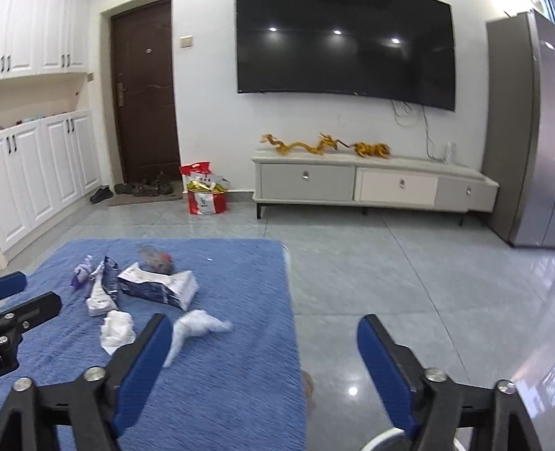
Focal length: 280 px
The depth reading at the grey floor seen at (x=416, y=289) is 1.13 m.
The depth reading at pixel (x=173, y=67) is 1.66 m.
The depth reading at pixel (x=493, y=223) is 1.63 m.
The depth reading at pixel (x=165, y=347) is 0.10 m.
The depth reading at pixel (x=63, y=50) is 1.53 m.
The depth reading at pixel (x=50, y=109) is 1.78 m.
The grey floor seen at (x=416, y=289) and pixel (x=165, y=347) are 1.26 m apart.
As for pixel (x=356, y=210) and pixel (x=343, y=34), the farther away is pixel (x=356, y=210).
